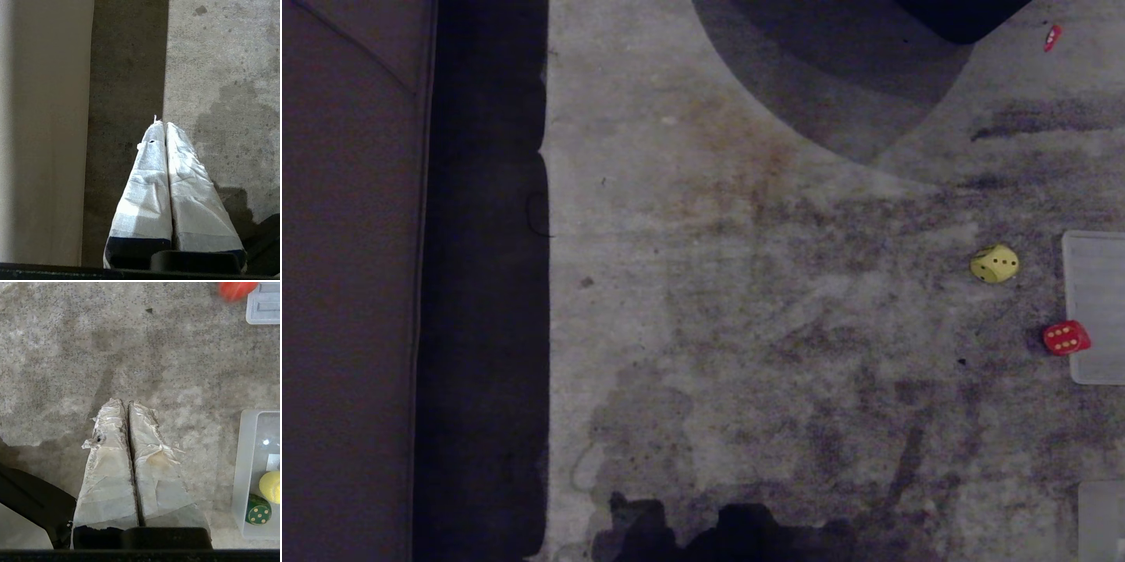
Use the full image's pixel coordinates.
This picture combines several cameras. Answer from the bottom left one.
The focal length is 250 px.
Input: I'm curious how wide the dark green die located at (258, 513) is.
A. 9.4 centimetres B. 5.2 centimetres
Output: B. 5.2 centimetres
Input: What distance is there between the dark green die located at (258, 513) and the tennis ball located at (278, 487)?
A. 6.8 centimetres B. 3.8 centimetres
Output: A. 6.8 centimetres
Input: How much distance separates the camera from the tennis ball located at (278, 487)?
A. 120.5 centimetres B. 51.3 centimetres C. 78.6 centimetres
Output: B. 51.3 centimetres
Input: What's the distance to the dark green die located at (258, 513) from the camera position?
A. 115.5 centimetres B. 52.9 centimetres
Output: B. 52.9 centimetres
